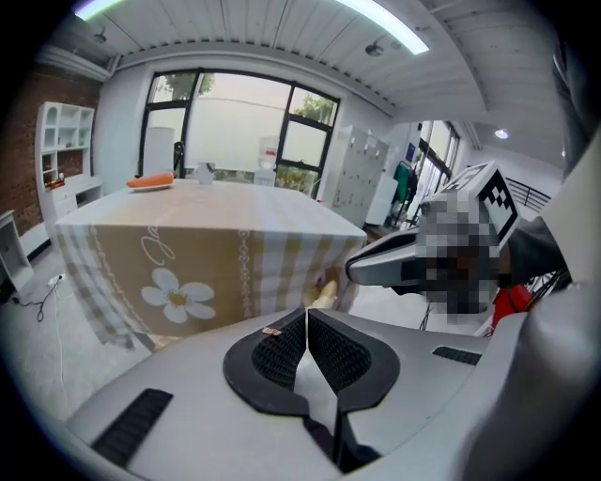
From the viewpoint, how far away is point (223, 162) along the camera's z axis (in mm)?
2166

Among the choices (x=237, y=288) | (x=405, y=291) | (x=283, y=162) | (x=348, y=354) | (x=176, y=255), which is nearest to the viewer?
(x=348, y=354)

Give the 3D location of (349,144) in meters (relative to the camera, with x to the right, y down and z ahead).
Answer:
(0.746, -1.530, 1.944)

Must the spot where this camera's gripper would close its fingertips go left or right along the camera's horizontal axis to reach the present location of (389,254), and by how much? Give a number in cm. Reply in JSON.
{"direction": "right", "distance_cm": 7.6}

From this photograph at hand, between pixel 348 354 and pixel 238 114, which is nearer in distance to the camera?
pixel 348 354

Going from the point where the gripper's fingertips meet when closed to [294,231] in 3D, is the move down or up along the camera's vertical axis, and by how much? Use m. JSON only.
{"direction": "up", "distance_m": 0.069}

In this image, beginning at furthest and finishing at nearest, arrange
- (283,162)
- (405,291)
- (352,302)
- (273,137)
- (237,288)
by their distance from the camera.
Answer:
(283,162) > (273,137) > (352,302) > (237,288) > (405,291)

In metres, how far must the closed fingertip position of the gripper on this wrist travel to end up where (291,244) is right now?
0.172

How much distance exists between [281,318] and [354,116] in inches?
130.77

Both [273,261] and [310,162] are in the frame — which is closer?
[273,261]

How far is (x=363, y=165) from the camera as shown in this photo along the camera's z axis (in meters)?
2.164

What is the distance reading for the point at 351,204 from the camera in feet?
8.045

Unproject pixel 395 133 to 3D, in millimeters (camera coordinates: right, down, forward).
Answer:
(2129, -2441, 2445)

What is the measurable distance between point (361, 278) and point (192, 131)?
10.455 ft

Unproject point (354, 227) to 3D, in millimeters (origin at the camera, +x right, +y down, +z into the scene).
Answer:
(142, -34, 375)

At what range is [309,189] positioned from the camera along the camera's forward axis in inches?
112.17

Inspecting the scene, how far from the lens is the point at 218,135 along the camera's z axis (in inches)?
75.61

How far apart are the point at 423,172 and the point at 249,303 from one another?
5.740 meters

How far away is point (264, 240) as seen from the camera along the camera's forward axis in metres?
0.247

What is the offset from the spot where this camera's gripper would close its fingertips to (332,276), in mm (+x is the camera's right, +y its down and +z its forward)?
(72, 44, 255)

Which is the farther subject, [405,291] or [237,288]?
[237,288]

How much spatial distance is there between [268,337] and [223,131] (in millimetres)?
3010

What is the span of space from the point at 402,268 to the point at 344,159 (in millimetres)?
2409

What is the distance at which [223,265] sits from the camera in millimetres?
242

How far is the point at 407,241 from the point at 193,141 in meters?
3.152

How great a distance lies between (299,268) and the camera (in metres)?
0.320

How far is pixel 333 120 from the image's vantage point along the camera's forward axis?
2291 millimetres
